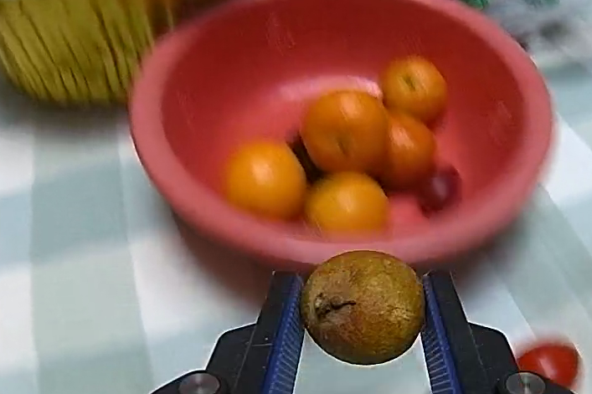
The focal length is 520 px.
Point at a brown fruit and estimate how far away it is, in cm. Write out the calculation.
Location: (362, 305)
Opposite edges: (356, 251), (369, 364)
Apparent span = √((369 − 356)² + (364 − 251)²) = 114 px
Actual span ≈ 2.5 cm
Depth = focal length × actual span ÷ apparent span = 520 × 2.5 ÷ 114 = 11.4 cm
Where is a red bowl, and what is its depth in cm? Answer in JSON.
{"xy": [242, 56], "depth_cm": 28.5}
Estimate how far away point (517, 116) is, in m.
0.24
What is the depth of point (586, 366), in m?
0.20
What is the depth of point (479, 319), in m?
0.22
